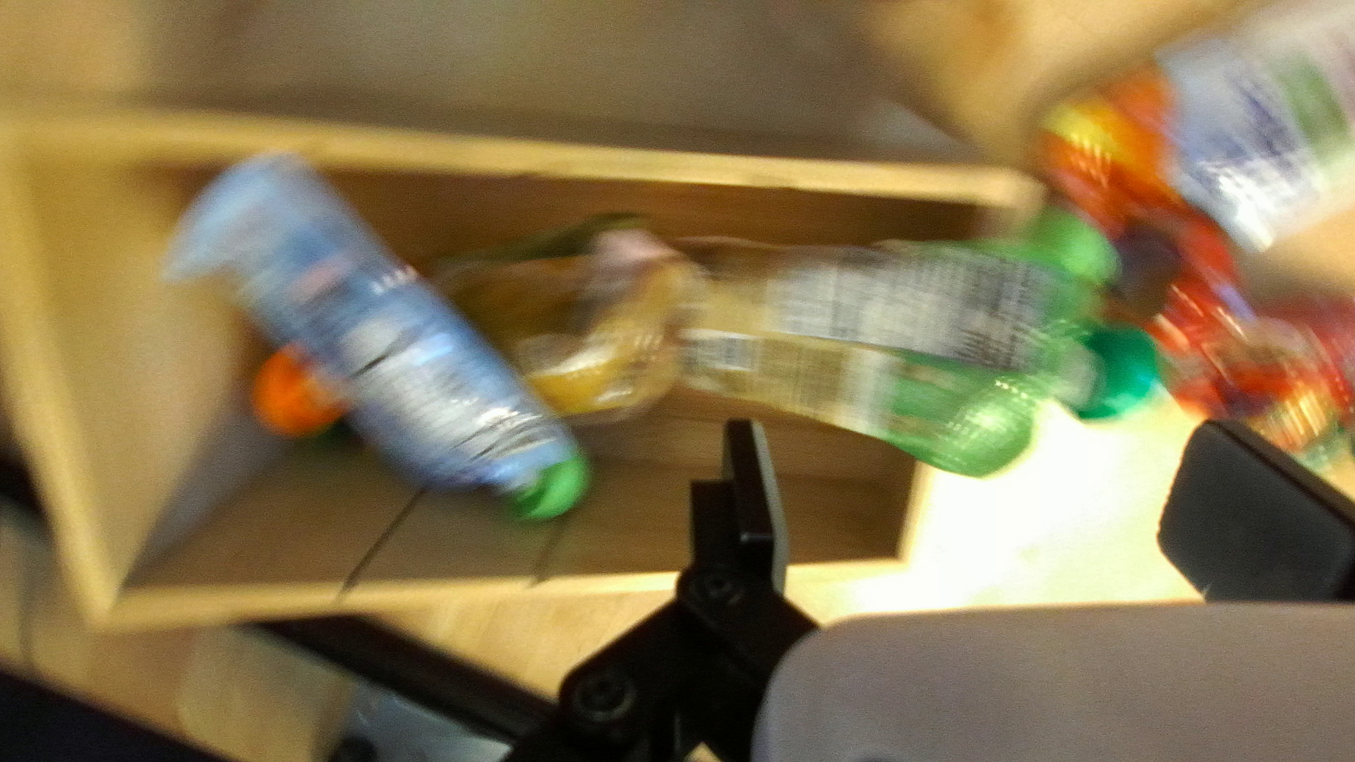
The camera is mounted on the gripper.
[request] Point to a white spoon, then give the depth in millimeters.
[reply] There isn't a white spoon in this view.
